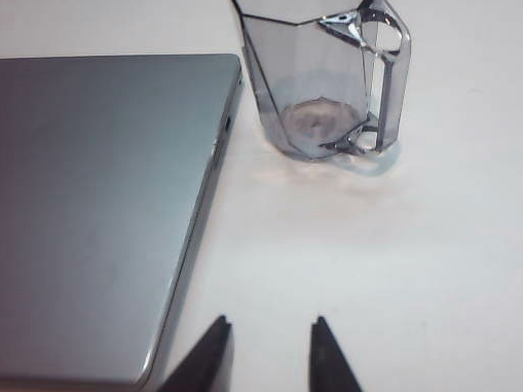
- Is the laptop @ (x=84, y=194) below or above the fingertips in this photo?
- Above.
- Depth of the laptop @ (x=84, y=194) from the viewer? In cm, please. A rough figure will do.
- About 26 centimetres.
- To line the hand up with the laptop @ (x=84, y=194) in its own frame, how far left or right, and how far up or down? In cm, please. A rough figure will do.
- 12 centimetres left, 7 centimetres down.
